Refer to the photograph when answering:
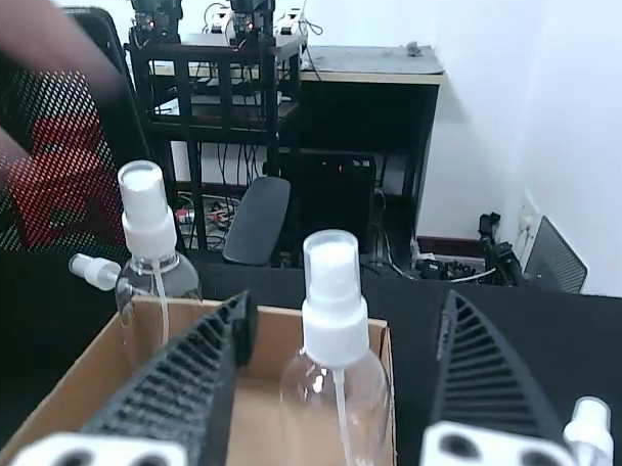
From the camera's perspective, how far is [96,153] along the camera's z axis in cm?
41.2

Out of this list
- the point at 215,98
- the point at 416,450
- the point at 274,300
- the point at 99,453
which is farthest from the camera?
the point at 215,98

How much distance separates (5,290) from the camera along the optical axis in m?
0.34

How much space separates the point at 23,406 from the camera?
0.26 metres

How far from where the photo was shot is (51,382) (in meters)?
0.27

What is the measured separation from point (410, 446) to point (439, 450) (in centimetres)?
18.1

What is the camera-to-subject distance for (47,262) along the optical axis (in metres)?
0.37

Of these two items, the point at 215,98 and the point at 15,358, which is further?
the point at 215,98

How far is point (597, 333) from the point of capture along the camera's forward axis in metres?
0.30

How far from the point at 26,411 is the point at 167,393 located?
0.707 feet

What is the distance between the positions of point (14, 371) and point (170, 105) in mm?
1143

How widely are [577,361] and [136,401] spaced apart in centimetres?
28.0

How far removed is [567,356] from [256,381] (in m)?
0.19

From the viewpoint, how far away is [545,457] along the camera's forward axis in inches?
2.97

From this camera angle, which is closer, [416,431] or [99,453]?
[99,453]

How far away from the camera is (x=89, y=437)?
0.257ft

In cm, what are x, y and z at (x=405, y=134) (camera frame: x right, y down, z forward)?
(35.5, -37.1, 174.4)

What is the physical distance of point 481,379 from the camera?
0.310 feet

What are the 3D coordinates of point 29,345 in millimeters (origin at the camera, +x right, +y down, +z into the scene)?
(-178, 71, 293)

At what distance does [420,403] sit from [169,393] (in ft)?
0.66

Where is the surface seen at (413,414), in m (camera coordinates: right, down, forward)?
(0.055, 0.098, 0.254)

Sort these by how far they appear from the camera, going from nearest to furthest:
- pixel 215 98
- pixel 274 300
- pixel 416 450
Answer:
pixel 416 450 → pixel 274 300 → pixel 215 98

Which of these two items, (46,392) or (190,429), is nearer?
(190,429)
